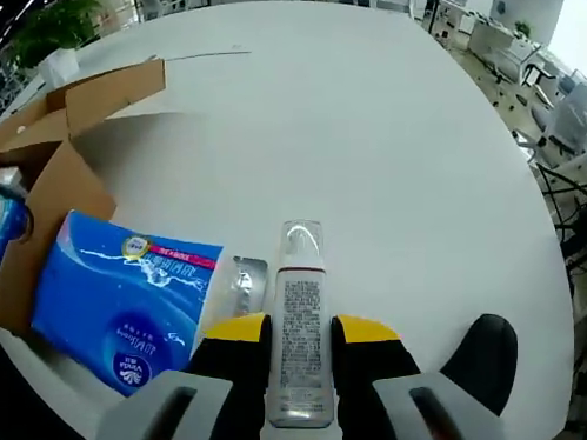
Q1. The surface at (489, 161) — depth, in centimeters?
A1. 23.4

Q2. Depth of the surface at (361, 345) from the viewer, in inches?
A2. 3.1

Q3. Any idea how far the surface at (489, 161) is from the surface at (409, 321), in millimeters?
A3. 232

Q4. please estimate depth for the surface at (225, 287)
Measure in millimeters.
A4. 125

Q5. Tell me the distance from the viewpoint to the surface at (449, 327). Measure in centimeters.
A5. 14.7

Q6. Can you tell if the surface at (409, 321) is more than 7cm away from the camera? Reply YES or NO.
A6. YES

